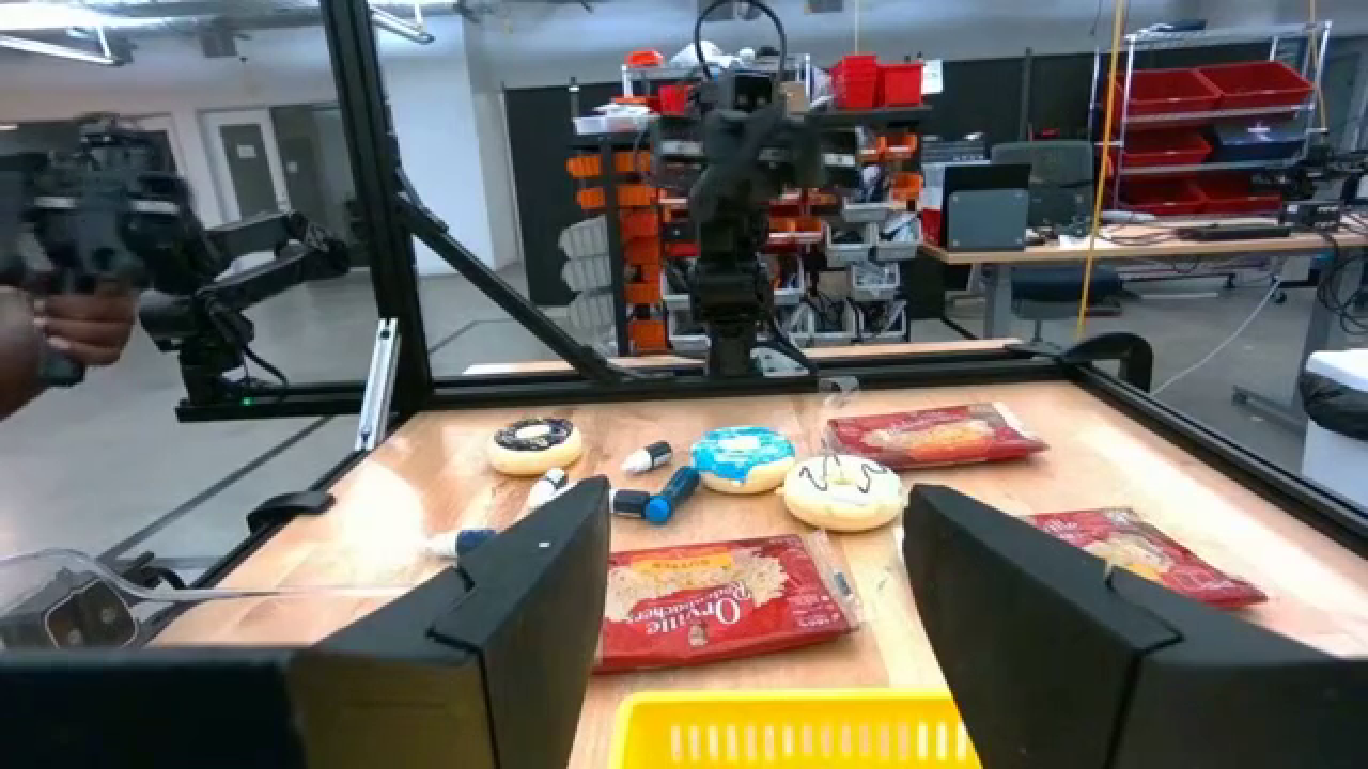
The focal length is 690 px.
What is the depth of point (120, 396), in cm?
391.1
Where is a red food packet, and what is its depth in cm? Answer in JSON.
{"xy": [1108, 530], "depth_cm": 42.5}
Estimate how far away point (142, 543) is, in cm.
228.1
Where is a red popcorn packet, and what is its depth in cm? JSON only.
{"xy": [962, 434], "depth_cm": 60.1}
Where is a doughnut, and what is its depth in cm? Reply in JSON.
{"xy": [742, 456], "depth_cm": 54.2}
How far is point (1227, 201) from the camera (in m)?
3.61
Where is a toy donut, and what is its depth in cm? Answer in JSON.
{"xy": [843, 492], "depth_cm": 48.4}
